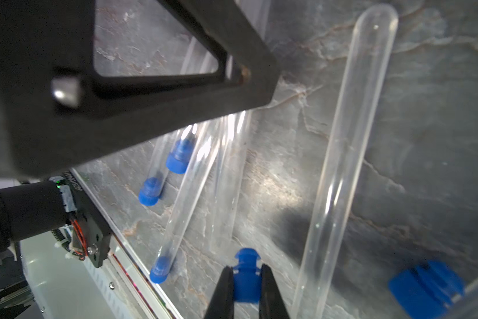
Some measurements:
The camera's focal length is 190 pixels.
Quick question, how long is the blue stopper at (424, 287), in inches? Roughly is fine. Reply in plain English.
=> It's about 1 inch long.
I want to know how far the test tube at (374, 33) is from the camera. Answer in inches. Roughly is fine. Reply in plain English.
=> 3 inches, roughly.
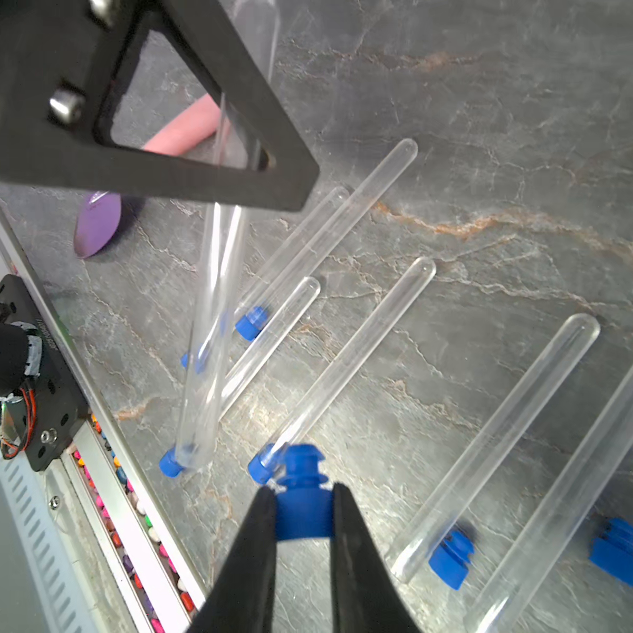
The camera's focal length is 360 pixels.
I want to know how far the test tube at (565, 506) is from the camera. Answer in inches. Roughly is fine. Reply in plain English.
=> 6 inches, roughly.
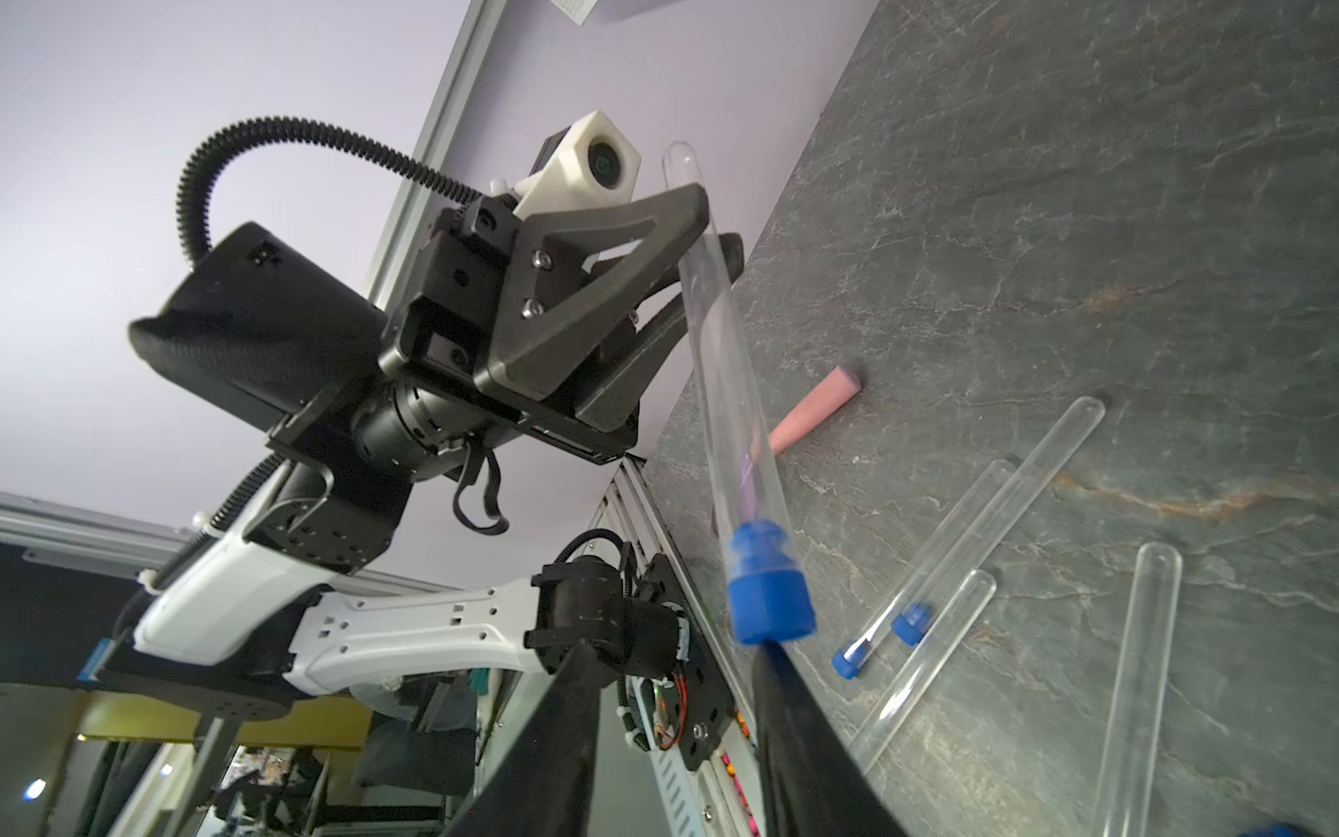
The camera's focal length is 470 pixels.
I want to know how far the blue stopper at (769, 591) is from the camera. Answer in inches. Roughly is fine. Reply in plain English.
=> 3 inches, roughly.
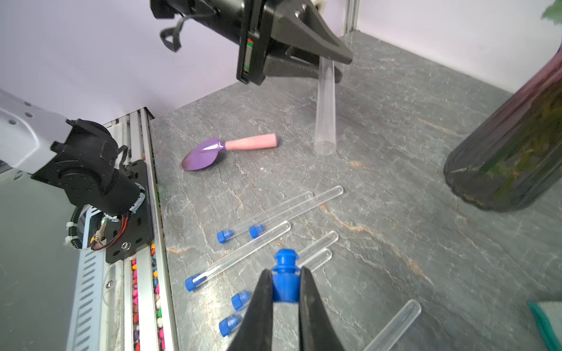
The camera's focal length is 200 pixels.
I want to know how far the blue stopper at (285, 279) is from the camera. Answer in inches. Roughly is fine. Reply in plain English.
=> 3 inches, roughly.
